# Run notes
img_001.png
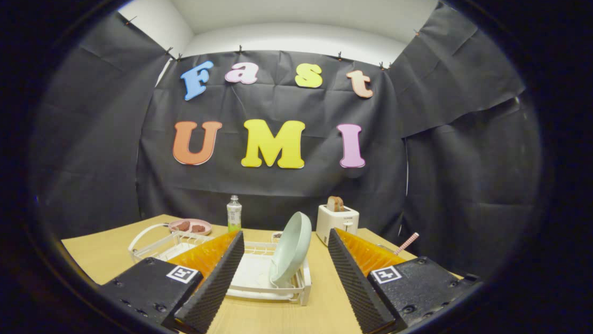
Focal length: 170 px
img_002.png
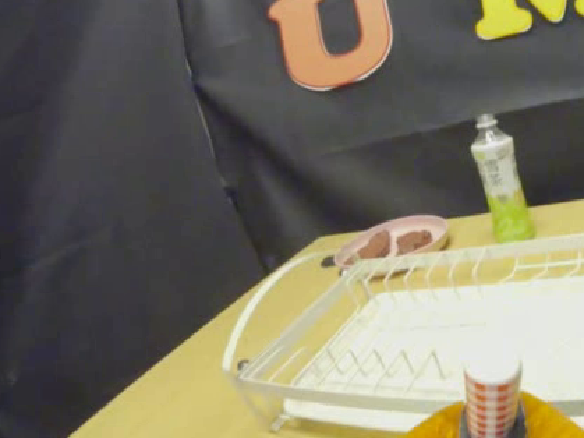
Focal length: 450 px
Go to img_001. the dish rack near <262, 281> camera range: 31.8cm
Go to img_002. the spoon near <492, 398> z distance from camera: 9.2cm
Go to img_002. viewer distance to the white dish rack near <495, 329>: 38.8cm
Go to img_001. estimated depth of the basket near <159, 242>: 30.1cm
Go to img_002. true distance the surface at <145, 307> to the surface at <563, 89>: 96.1cm
